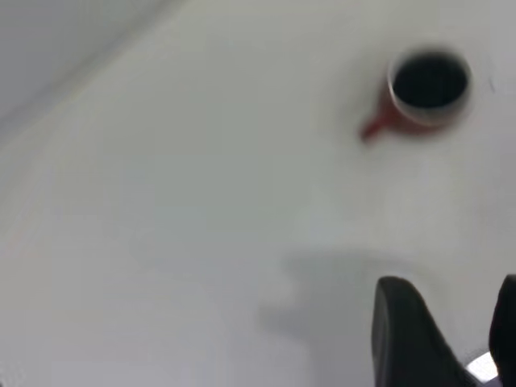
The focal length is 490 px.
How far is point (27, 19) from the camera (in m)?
0.571
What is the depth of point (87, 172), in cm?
64.2
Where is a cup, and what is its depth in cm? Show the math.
Position in the image: (425, 94)
Edge pixels: (409, 51), (419, 133)
Size in pixels = √((419 - 409)² + (133 - 51)²) = 83 px
Real size ≈ 8.6 cm
Depth = focal length × real size / size in pixels = 490 × 8.6 / 83 = 50.8 cm
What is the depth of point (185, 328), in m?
0.591
